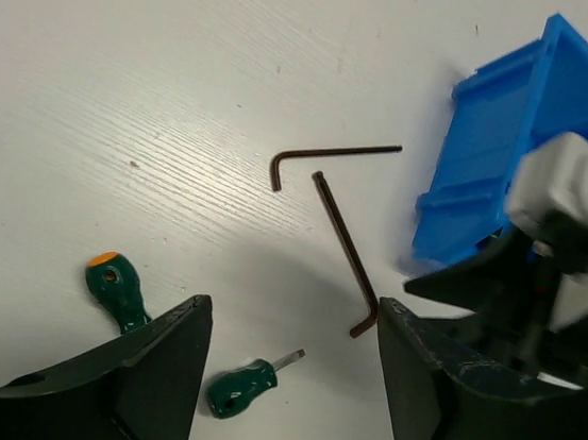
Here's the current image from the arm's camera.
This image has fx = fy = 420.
A person facing toward the camera: which side of the hex key at (321, 185) is the thin screwdriver at (232, 392) on for them, left or right?
a. left
b. right

b. right

If you swept your eyes up from the bottom edge of the picture, which of the thin screwdriver at (232, 392) or the hex key at (321, 185) would you come to first?
a. the thin screwdriver
b. the hex key

a. the thin screwdriver

Cutting away the image from the top down, is the hex key at (321, 185) gone before the thin screwdriver at (232, 392)?
a. no
b. yes

b. yes

If a person looks straight into the lens, is the thin screwdriver at (232, 392) on their left side relative to the hex key at (321, 185)?
a. no
b. yes

a. no

